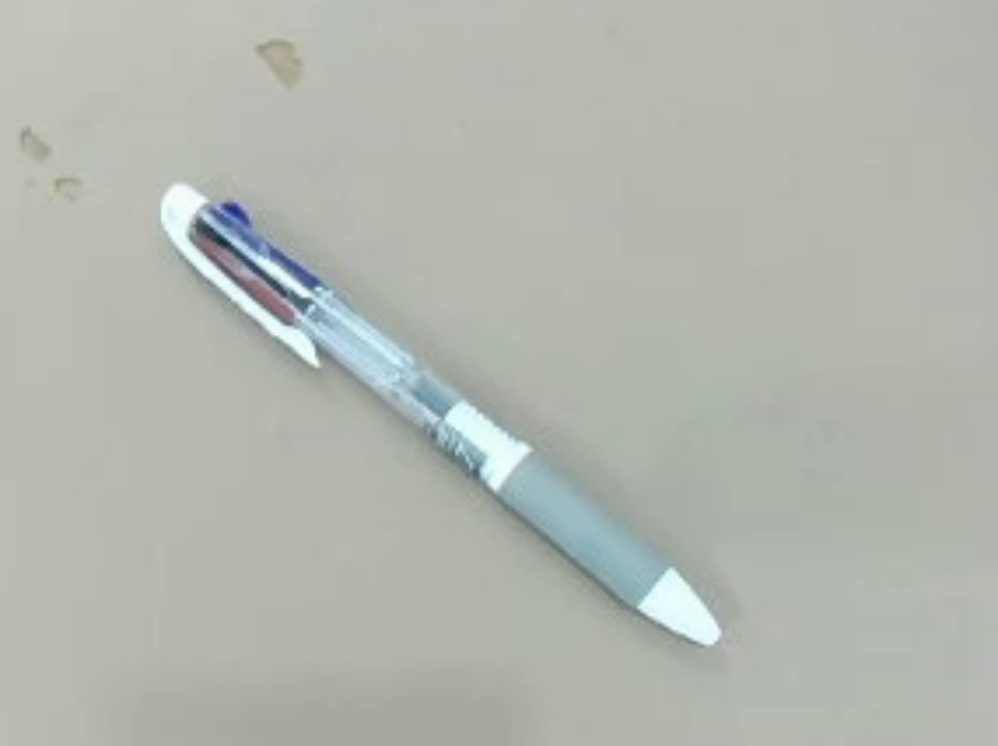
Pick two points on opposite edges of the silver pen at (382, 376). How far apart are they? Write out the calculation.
Real size: about 14.2 cm
Edges: (163, 196), (707, 643)
Apparent size = sqrt((707 - 163)^2 + (643 - 196)^2) = 704 px
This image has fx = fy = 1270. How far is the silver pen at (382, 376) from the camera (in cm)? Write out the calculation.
Distance from the camera = focal length * real size / apparent size = 1270 * 14.2 / 704 = 25.6 cm
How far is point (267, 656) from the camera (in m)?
0.250
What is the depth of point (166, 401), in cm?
25.9
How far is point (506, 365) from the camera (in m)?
0.250
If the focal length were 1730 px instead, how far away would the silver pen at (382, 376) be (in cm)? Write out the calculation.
Distance from the camera = focal length * real size / apparent size = 1730 * 14.2 / 704 = 34.9 cm
